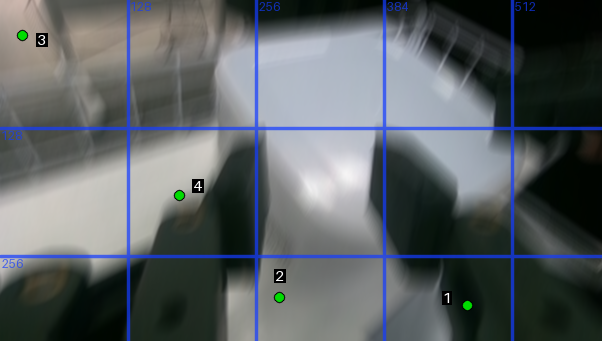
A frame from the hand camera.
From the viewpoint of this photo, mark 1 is 70 mm away.
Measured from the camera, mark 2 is 333 mm away.
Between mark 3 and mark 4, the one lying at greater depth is mark 3.
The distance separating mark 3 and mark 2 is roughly 1930 mm.
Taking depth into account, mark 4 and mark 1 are 385 mm apart.
